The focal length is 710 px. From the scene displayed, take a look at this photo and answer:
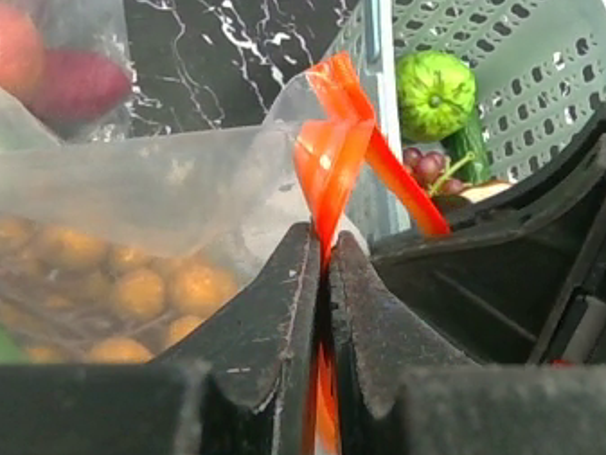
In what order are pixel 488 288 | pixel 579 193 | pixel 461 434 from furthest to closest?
pixel 488 288, pixel 579 193, pixel 461 434

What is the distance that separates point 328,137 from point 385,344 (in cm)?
5.7

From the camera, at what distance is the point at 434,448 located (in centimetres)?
3.2

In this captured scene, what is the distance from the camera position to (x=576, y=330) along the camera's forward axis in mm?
241

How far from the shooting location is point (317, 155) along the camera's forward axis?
13.1 centimetres

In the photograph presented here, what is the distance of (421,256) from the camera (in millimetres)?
274

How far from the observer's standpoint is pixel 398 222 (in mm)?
354

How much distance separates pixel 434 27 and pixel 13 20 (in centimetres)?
30.6

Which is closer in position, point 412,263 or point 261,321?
point 261,321

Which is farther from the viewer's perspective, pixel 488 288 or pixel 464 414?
pixel 488 288

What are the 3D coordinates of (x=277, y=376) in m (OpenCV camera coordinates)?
(-0.003, 0.015, 0.075)

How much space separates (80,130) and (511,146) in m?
0.326

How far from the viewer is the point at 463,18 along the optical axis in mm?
524

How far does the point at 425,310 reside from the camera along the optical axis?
0.934 feet

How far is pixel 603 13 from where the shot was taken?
46.9 cm

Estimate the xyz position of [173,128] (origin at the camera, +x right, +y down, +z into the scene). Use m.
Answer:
(-0.092, -0.071, 0.505)

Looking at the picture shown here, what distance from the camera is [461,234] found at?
27.0 cm

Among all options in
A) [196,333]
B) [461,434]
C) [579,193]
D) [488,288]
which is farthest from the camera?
[488,288]

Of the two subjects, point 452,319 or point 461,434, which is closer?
point 461,434

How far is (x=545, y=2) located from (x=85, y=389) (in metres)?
0.526

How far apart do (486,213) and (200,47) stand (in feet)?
1.067

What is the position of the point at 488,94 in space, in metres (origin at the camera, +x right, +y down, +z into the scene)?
(0.155, -0.111, 0.577)

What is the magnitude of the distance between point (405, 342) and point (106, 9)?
39.4cm
